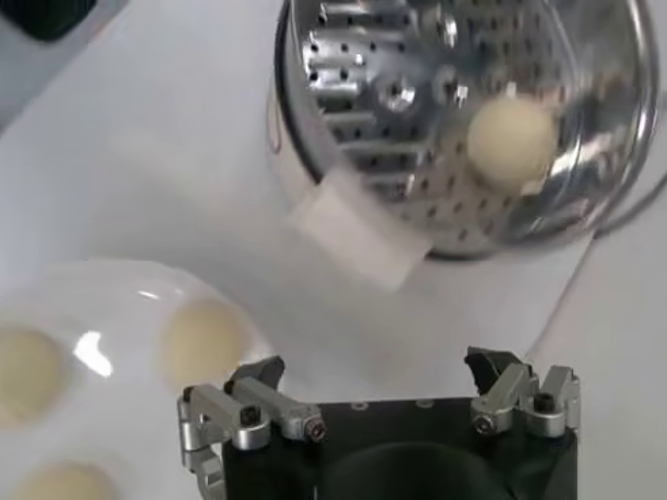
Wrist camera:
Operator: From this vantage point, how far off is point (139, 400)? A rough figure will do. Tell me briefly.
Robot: Roughly 436 millimetres from the viewpoint.
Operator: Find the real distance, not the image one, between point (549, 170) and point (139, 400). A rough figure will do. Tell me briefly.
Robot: 429 millimetres or so.
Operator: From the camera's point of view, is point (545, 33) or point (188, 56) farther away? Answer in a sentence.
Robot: It's point (188, 56).
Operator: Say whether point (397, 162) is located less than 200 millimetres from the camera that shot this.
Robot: No.
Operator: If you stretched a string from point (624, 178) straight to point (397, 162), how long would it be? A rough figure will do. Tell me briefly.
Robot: Around 186 millimetres.
